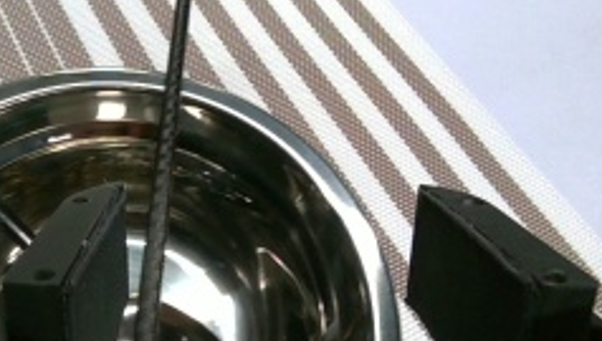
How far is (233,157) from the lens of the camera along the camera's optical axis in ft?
0.540

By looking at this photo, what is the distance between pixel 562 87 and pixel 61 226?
268 millimetres

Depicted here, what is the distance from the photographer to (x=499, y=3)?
1.023 feet

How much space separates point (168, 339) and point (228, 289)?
0.090ft

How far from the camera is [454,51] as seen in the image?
0.281 m

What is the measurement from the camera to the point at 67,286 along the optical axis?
0.066m

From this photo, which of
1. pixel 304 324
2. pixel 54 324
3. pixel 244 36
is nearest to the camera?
pixel 54 324

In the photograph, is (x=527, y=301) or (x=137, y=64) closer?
(x=527, y=301)

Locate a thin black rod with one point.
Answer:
(160, 205)

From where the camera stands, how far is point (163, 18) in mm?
243

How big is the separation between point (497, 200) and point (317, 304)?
0.114 m

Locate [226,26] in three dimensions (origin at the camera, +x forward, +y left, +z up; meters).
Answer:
(0.250, 0.035, 0.065)

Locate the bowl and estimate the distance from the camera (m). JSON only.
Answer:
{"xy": [370, 271], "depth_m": 0.143}

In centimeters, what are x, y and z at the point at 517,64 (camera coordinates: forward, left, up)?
(28.8, -10.4, 5.2)

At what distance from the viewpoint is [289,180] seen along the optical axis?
0.521ft

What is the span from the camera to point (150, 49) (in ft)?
0.759

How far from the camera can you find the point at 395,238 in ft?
0.701

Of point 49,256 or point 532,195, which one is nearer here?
point 49,256

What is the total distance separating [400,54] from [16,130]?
182 millimetres
